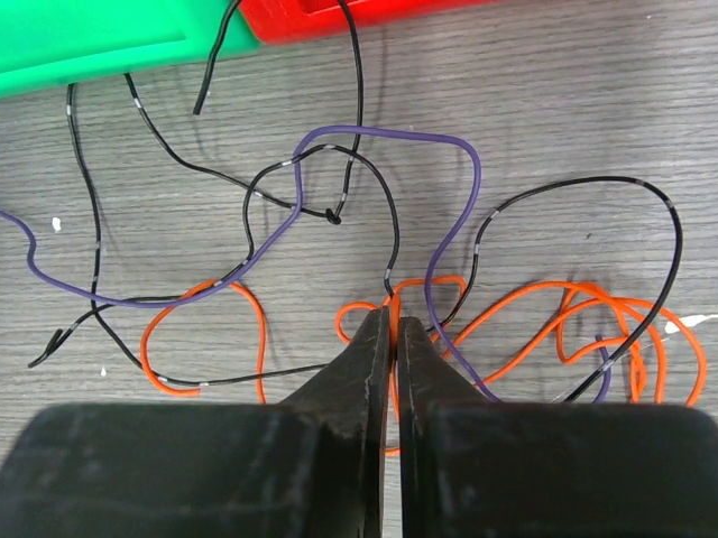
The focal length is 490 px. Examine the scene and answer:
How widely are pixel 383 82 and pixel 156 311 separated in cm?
12.2

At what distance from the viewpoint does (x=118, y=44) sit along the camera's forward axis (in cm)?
13.5

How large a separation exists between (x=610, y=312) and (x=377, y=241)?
8.2cm

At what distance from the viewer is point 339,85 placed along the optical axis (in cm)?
15.7

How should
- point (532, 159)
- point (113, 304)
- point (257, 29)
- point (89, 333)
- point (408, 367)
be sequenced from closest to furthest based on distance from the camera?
1. point (408, 367)
2. point (257, 29)
3. point (532, 159)
4. point (113, 304)
5. point (89, 333)

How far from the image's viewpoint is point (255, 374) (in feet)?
0.632

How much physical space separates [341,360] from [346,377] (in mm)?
10

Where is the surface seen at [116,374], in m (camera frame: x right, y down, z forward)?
(-0.100, 0.044, 0.209)

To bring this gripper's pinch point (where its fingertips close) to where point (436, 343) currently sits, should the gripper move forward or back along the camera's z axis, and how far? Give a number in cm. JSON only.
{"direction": "forward", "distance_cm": 2.2}

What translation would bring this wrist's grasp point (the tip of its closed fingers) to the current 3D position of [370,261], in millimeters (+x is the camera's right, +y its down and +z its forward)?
(-6, -20, 21)

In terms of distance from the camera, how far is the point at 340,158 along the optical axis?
0.163 m

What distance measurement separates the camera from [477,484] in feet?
0.100

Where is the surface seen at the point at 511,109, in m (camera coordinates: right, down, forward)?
(0.047, -0.050, 0.146)

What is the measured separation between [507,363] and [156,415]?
0.149m

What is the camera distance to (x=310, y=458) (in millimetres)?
39

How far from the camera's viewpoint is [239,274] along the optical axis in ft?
0.596

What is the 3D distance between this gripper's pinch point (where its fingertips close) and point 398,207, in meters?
0.040

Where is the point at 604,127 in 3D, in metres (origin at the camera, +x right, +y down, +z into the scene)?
(0.075, -0.043, 0.141)

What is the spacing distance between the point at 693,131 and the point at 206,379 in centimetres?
19.2

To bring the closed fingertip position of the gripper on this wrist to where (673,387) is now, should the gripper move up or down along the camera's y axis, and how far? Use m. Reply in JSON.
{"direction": "down", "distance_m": 0.023}

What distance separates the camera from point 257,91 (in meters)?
0.164

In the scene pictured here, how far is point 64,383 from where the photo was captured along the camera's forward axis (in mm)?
216

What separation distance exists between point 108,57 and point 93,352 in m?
0.122

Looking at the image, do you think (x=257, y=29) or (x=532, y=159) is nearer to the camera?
(x=257, y=29)

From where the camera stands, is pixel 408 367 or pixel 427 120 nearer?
pixel 408 367

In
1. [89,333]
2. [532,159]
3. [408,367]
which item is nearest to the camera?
[408,367]
